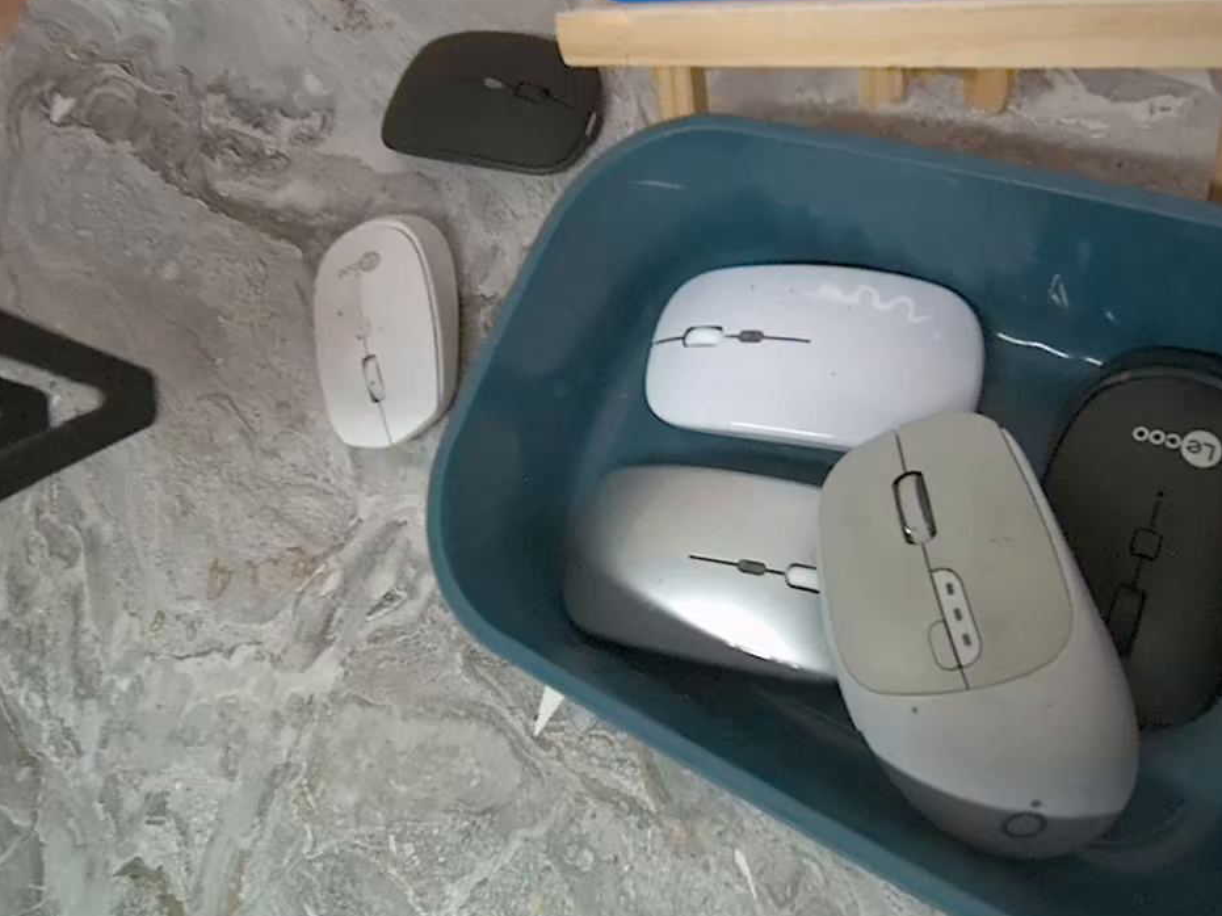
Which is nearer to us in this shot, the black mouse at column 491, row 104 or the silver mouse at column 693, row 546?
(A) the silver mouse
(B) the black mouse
A
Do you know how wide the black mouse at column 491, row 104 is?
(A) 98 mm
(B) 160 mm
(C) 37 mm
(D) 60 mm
D
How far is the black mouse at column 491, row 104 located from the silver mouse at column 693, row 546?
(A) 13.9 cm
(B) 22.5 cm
B
